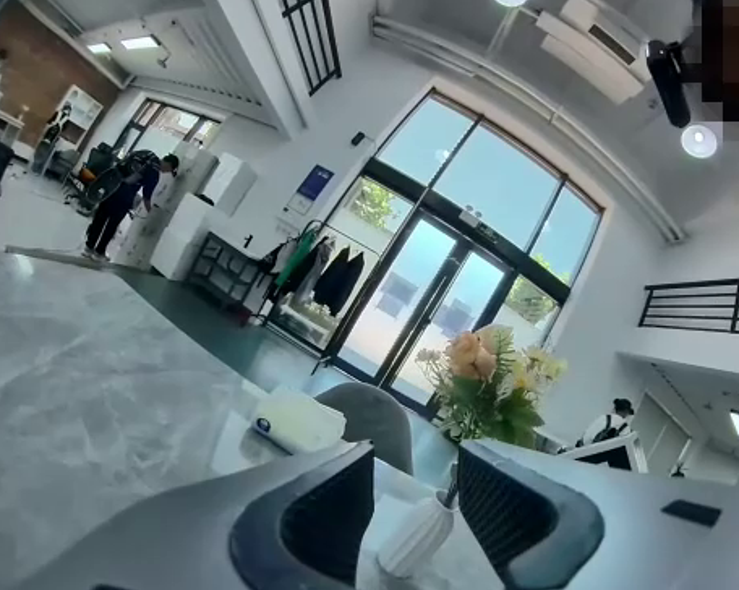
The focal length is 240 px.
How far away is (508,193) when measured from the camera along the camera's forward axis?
328.3 cm

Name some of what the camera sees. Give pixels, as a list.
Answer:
- vase (422, 532)

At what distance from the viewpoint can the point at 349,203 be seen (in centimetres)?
343.8

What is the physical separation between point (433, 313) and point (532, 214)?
7.304ft

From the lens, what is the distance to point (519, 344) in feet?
10.164

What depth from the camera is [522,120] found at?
9.774 ft

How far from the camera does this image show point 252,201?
323.2 centimetres

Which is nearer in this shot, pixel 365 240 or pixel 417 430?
pixel 417 430

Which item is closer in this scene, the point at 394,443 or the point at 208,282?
the point at 394,443

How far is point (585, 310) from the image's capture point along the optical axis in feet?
8.976

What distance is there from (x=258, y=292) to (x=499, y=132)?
14.262 ft

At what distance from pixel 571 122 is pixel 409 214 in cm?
285.8

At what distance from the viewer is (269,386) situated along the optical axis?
191.1cm

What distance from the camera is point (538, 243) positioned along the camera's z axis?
3167mm

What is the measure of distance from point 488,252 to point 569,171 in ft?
6.988

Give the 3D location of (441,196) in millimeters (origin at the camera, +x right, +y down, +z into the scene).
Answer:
(977, -1415, 3300)

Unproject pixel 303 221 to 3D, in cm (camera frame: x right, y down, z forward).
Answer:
(-83.9, -93.4, 312.6)
